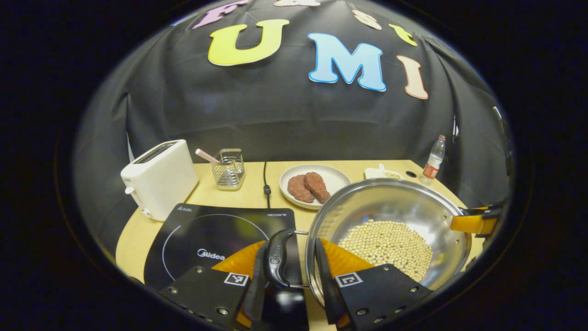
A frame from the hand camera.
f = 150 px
**Question:** Work out how far the flat black induction cooktop at pixel [215, 235] is from the black loop handle at pixel [277, 257]. (Unit: inches)
**Answer:** 7.2

**Question:** Which one is farther, camera-wise: the spot at [392, 86] or the flat black induction cooktop at pixel [215, 235]?
**Answer:** spot at [392, 86]

**Question:** quick q: the shiny round steel pot at pixel [390, 216] under 13 inches from the cam? Write 1 for yes and 0 for no.
**Answer:** 1

**Question:** From where this photo was taken, how far away is the black loop handle at pixel [277, 257] (inches)?
**Answer:** 4.1

**Question:** Depth check: is the spot at [174, 218] in front of the spot at [285, 199] from the camera's point of view? Write 1 for yes and 0 for no.
**Answer:** 1

